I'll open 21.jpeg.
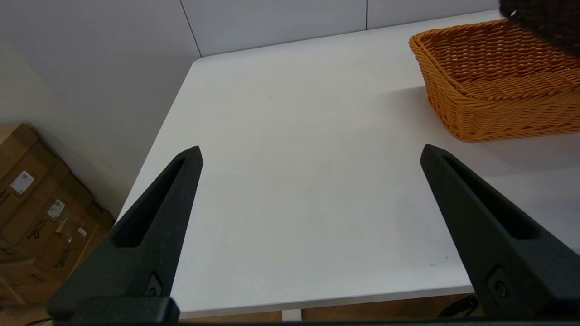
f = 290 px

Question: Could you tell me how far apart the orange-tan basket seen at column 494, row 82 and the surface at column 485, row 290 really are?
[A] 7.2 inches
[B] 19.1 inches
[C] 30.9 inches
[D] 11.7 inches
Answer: B

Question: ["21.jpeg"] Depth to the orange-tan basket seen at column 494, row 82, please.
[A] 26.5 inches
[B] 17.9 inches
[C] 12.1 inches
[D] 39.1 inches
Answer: B

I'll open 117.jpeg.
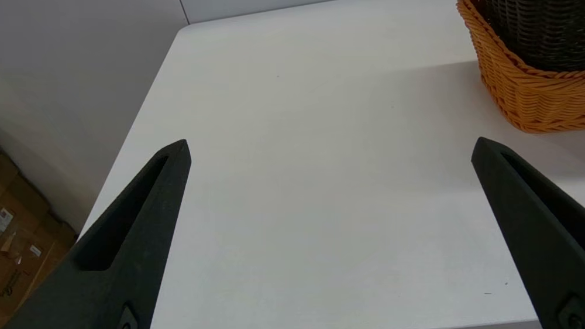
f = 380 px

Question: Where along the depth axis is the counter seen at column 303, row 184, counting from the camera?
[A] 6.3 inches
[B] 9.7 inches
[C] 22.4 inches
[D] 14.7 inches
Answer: D

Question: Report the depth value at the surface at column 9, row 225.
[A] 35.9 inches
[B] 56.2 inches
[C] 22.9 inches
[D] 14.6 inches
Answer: A

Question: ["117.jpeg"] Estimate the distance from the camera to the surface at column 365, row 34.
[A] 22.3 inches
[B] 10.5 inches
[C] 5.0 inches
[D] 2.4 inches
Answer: A

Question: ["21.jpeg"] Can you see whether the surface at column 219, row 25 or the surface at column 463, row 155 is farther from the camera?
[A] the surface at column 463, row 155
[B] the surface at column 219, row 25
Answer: B

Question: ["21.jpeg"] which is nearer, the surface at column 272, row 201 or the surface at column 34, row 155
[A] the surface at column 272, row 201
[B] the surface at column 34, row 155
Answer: A

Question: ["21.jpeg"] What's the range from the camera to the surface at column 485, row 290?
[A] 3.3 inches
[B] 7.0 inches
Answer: A

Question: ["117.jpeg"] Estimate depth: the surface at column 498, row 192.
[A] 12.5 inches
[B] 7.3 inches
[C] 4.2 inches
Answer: C

